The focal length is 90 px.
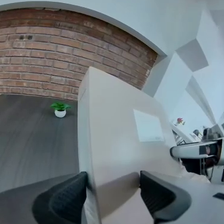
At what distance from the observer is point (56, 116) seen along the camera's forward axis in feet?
1.553

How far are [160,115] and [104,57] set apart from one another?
2.321ft

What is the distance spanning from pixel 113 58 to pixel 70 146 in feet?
2.360

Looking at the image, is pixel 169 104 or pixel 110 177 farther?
pixel 169 104

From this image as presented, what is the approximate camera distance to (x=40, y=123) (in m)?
0.376

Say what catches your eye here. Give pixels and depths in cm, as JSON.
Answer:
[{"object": "folder", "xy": [118, 153], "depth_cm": 8.7}]

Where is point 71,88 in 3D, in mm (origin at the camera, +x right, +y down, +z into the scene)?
(-332, -204, 711)

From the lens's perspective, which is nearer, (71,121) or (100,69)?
(71,121)

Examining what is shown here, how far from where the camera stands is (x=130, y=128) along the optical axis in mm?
108

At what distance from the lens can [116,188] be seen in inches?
2.64

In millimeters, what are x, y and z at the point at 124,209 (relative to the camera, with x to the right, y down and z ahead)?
(13, 98, 58)

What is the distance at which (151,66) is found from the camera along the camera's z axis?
84.6 centimetres

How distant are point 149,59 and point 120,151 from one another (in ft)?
3.184

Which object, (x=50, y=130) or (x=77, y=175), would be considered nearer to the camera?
(x=77, y=175)

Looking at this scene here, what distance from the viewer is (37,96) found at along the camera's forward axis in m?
0.609

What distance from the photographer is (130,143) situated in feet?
0.323

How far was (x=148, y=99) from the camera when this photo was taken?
157 millimetres

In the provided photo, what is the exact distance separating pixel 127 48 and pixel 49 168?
0.925 meters
